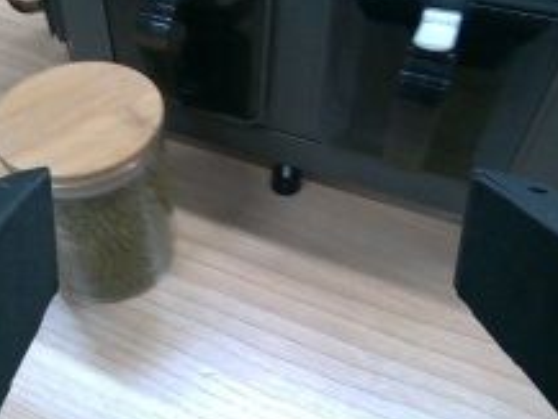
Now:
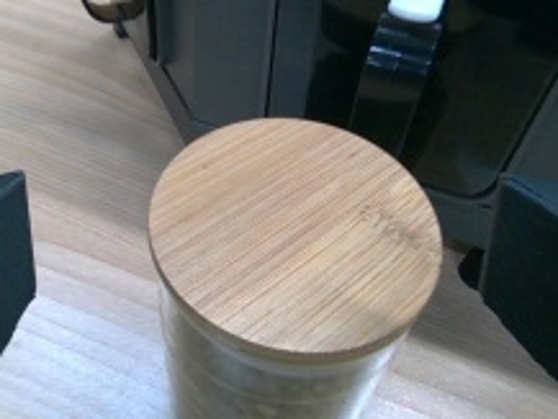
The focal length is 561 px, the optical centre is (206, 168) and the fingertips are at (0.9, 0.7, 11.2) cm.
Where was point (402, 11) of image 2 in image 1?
out of view
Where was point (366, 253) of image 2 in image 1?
[111, 130]
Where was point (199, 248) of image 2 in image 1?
[13, 129]
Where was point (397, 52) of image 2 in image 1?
[153, 15]
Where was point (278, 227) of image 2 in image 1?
[63, 118]
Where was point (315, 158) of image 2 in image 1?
[101, 82]
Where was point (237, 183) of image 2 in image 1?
[47, 97]
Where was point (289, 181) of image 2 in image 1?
[79, 95]
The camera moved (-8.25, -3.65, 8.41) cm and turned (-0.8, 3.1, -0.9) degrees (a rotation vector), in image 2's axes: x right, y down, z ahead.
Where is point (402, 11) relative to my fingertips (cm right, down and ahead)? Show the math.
In image 1: out of view, so can't triangulate
Depth ≈ 14.0 cm
Right of the camera = (x - centre x) · depth / focal length = (402 - 206) · 14.0 / 561 = 4.9 cm
Down from the camera = (y - centre y) · depth / focal length = (11 - 168) · 14.0 / 561 = -3.9 cm
From the fingertips = (right, down, depth) - fingertips = (4.9, -3.9, 14.0) - (0.9, 0.7, 11.2) = (4.0, -4.6, 2.8) cm
Between the fingers? no
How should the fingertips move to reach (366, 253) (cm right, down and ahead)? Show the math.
In image 1: (111, 130)
Lens distortion: small
With the camera's turn undone = (111, 130) rotated by (0.8, -3.1, 0.9) degrees = (80, 120)
Parallax in x = 80 - 366 = -286 px
Pixels from centre = 80 - 206 = -126 px
Depth = (focal length · move right - pixels from centre · move ahead) / parallax = (561 · (-8.25) - (-126) · 8.41) / (-286) = (-4628.25 - (-1059.66)) / (-286) = -3568.59 / (-286) = 12.5 cm
Right of the camera = (x - centre x) · depth / focal length = (366 - 206) · 12.5 / 561 = 3.6 cm
Down from the camera = (y - centre y) · depth / focal length = (253 - 168) · 12.5 / 561 = 1.9 cm
From the fingertips = (right, down, depth) - fingertips = (3.6, 1.9, 12.5) - (0.9, 0.7, 11.2) = (2.7, 1.2, 1.3) cm
Between the fingers? maybe
